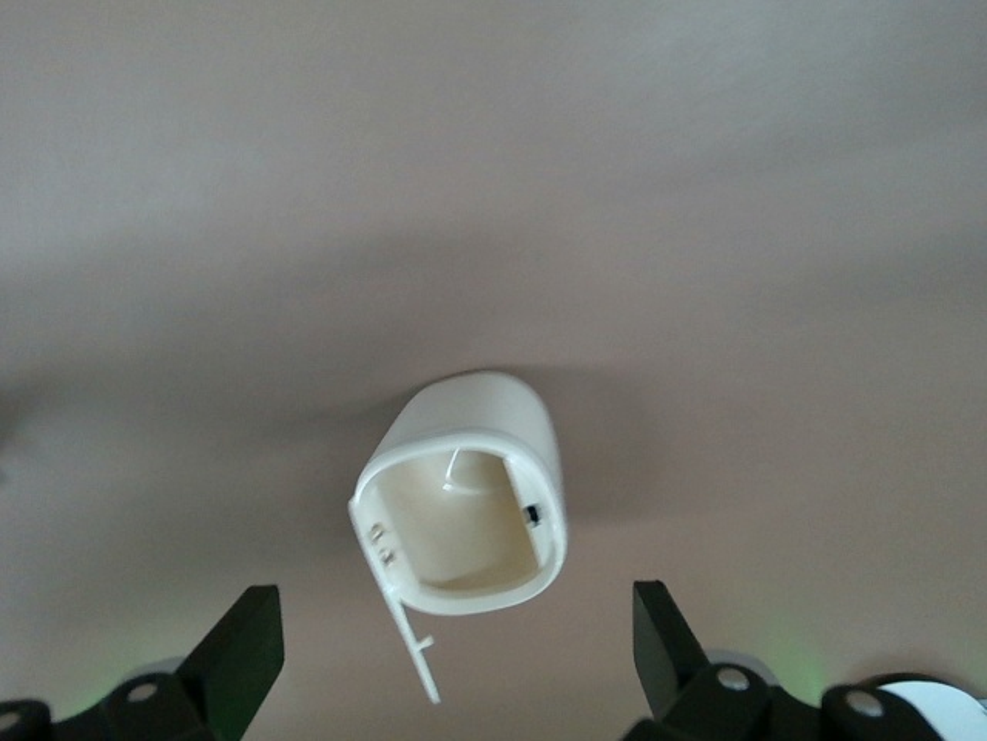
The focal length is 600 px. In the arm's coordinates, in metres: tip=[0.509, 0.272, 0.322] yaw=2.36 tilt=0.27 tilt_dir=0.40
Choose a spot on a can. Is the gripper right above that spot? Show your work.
Can: pixel (498, 409)
Spot straight below the gripper: (531, 285)
Error right in the image ≈ -0.017 m
Error up in the image ≈ -0.065 m
Image right, in the arm's axes = (cos(yaw), sin(yaw)) = (cos(2.36), sin(2.36)) = (-0.710, 0.704)
Image up, in the arm's axes = (-sin(yaw), cos(yaw)) = (-0.704, -0.710)
Move = error right × image right + error up × image up = -0.017 × (-0.710, 0.704) + (-0.065) × (-0.704, -0.710) = (0.058, 0.034) m
Target = tip + move = (0.509, 0.272) + (0.058, 0.034) = (0.567, 0.306) m
Length of the move = √(0.058² + 0.034²) = 0.067 m
Lined up (within 0.02 m)? 0.067 ≥ 0.02, so no
